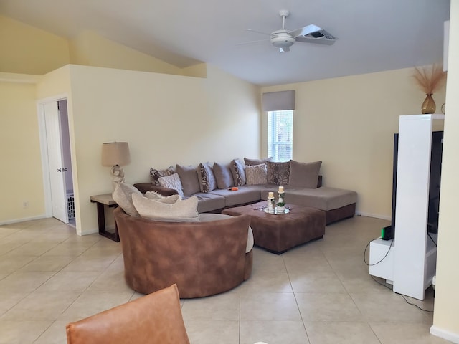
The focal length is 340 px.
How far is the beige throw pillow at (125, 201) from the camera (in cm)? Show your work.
Opposite edges: (115, 184), (142, 194)
True size ≈ 27.0 cm
Size in the image = sqrt((142 - 115)^2 + (194 - 184)^2) = 29 px
Depth = focal length * true size / size in the image = 340 * 27.0 / 29 = 316.6 cm
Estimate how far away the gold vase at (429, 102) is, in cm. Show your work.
Opposite edges: (428, 93), (428, 114)
True size ≈ 18.8 cm
Size in the image = 114 - 93 = 21 px
Depth = focal length * true size / size in the image = 340 * 18.8 / 21 = 304.4 cm
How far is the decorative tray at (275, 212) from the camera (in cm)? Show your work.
Opposite edges: (259, 210), (290, 210)
True size ≈ 40.5 cm
Size in the image = 290 - 259 = 31 px
Depth = focal length * true size / size in the image = 340 * 40.5 / 31 = 444.2 cm
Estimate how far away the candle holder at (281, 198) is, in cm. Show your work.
Opposite edges: (281, 186), (280, 213)
True size ≈ 36.3 cm
Size in the image = sqrt((281 - 280)^2 + (213 - 186)^2) = 27 px
Depth = focal length * true size / size in the image = 340 * 36.3 / 27 = 457.1 cm
